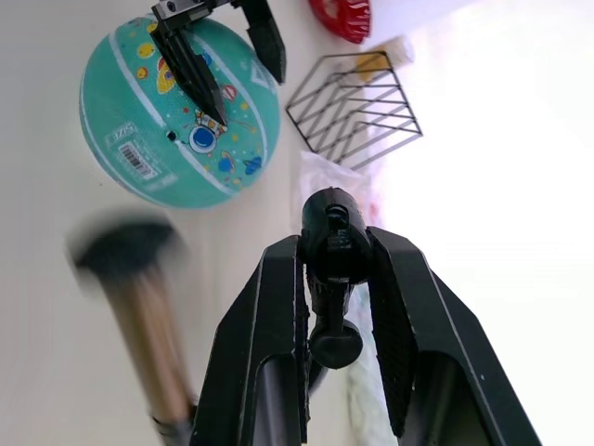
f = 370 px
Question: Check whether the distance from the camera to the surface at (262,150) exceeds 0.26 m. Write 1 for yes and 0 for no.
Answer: 1

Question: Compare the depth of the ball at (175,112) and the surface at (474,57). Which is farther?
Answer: The surface at (474,57).

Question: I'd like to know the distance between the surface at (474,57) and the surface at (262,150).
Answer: Roughly 0.652 m.

